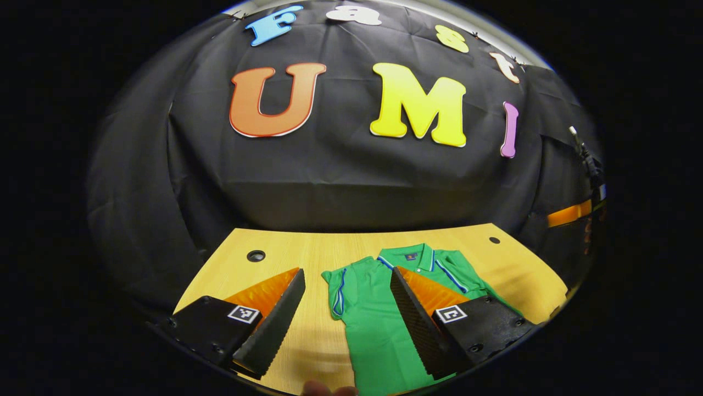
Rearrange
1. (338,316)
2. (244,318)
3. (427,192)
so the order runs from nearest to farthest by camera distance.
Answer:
1. (244,318)
2. (338,316)
3. (427,192)

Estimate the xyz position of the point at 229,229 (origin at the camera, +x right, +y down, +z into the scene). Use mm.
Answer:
(-429, 112, 514)

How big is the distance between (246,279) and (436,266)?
0.475m

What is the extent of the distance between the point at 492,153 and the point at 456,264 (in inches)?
20.03

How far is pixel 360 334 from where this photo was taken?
223 millimetres

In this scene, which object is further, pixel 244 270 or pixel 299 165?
pixel 299 165

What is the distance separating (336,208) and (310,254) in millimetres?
173

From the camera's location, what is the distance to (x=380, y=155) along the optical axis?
0.479m

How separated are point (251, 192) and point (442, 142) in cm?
62.6

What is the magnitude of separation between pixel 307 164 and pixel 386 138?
0.782 ft

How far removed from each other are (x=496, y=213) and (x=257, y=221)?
3.326 feet

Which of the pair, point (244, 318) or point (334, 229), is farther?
point (334, 229)

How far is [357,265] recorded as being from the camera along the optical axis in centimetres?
40.1

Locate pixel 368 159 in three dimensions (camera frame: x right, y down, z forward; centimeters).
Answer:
(5.3, -13.3, 48.0)

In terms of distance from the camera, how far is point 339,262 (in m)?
0.419

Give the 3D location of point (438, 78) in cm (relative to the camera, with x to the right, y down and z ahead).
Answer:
(29.9, -47.2, 39.8)

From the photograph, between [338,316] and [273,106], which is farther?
[273,106]

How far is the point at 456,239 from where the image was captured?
0.513 m

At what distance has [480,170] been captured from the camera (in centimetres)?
51.9

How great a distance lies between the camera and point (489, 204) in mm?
593

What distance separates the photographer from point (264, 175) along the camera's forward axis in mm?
460

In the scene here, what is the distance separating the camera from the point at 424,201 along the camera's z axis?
1.797 feet

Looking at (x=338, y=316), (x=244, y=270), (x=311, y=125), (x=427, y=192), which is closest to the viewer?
(x=338, y=316)
